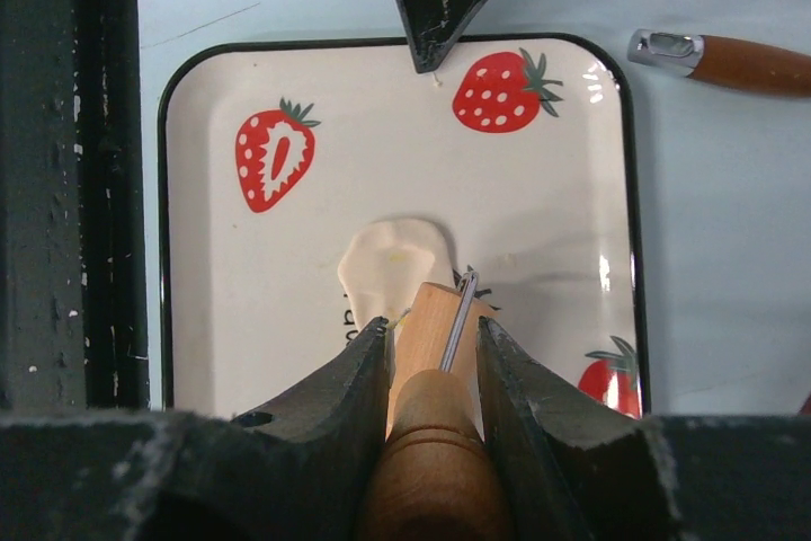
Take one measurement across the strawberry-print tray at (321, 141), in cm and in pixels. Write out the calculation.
True span ≈ 26.4 cm
Edge pixels: (162, 233), (636, 224)
Span in the image = √((636 − 162)² + (233 − 224)²) = 474 px
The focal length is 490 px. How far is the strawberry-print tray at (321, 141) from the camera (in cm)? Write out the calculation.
Distance from the camera = focal length × true span / span in the image = 490 × 26.4 / 474 = 27.3 cm
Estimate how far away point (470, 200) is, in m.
0.283
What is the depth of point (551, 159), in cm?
28.4
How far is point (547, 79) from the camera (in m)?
0.285
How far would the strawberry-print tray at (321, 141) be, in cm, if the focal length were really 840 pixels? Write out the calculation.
Distance from the camera = focal length × true span / span in the image = 840 × 26.4 / 474 = 46.8 cm
